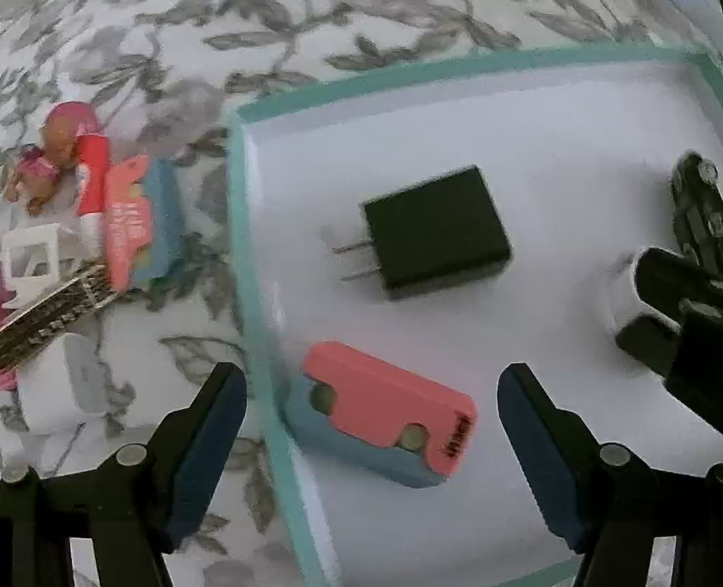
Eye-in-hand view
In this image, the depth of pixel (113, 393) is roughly 18.7 cm.
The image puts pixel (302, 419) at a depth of 15.9 cm.
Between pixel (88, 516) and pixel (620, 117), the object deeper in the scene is pixel (620, 117).
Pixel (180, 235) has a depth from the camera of 19.2 cm.
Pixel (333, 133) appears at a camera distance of 20.5 cm.
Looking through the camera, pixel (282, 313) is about 18.7 cm away.
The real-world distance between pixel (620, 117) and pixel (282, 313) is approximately 21.0 cm.
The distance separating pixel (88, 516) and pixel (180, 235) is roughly 15.1 cm.
